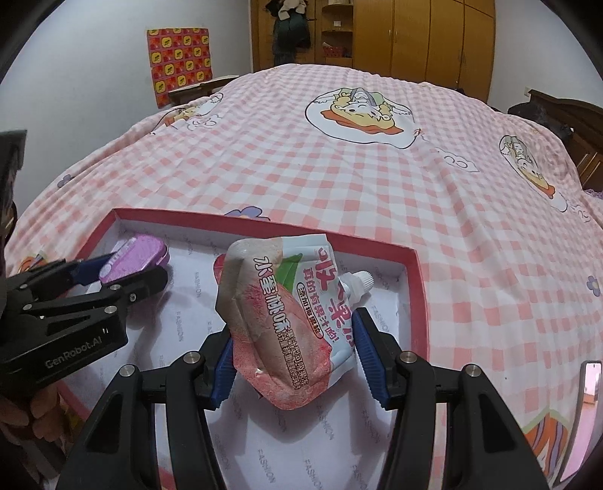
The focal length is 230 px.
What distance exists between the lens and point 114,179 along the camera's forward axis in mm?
296

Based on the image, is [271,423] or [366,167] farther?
[366,167]

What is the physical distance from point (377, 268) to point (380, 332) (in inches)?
2.92

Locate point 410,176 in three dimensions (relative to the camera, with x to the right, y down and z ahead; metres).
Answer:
(0.154, -0.109, 0.291)

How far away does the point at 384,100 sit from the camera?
51.1 centimetres

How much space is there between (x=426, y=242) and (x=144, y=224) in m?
0.269

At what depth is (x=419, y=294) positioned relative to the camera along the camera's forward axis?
0.123 metres

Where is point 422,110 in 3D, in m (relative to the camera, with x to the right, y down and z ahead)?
(0.330, -0.393, 0.484)

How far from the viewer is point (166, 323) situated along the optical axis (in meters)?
0.139

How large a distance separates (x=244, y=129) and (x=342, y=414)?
44.4cm

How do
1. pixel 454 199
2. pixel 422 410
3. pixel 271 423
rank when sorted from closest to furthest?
1. pixel 422 410
2. pixel 271 423
3. pixel 454 199

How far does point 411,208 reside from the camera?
0.780 ft

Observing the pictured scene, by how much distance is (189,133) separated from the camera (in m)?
0.408

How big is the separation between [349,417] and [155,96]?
7.302 ft

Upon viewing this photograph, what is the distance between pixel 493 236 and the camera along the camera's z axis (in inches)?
8.22

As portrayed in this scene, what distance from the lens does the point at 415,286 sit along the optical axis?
129 millimetres

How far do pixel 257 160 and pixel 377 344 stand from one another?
29.6cm

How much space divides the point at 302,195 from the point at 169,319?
18.4 centimetres

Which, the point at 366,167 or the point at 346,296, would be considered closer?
the point at 346,296

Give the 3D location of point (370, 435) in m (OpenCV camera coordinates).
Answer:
(0.038, 0.102, 0.096)

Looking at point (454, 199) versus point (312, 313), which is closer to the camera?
point (312, 313)

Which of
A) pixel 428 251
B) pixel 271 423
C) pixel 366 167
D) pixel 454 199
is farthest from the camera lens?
pixel 366 167

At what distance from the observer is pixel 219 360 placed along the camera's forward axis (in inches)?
2.92
